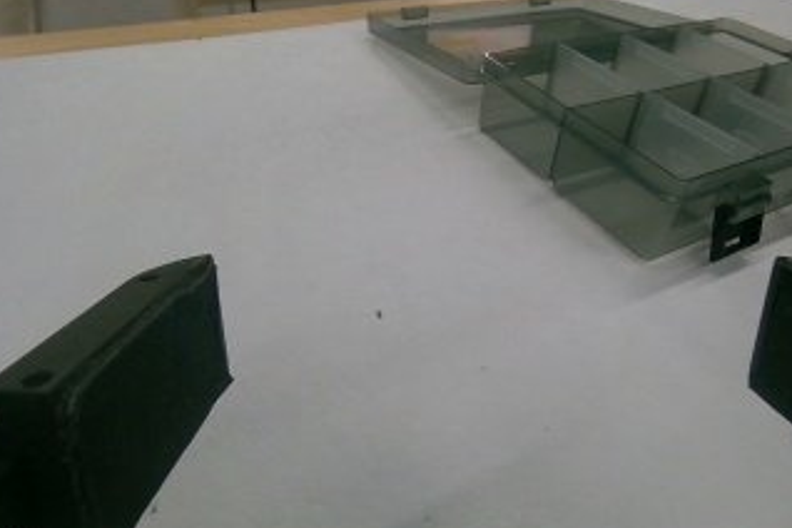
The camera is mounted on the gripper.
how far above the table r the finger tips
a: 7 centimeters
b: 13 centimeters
a
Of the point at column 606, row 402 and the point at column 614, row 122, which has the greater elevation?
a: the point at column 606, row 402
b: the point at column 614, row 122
b
